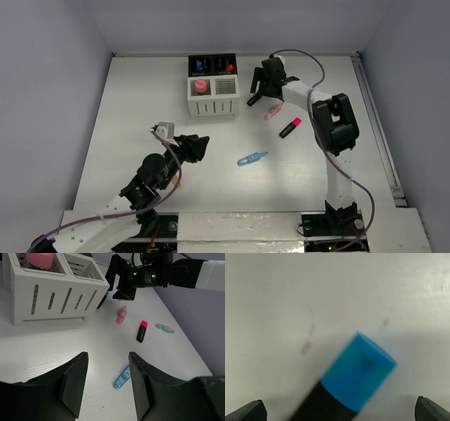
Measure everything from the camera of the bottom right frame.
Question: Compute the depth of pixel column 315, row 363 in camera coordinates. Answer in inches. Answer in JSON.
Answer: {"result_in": 6.9}

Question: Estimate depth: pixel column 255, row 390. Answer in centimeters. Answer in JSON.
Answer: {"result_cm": 18.5}

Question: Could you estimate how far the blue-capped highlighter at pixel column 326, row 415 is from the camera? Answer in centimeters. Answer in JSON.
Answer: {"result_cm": 15.8}

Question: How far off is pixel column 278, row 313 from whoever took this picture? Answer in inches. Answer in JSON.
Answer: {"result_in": 7.1}

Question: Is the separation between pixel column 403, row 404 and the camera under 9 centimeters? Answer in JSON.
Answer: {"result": false}

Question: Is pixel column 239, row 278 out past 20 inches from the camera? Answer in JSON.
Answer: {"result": false}

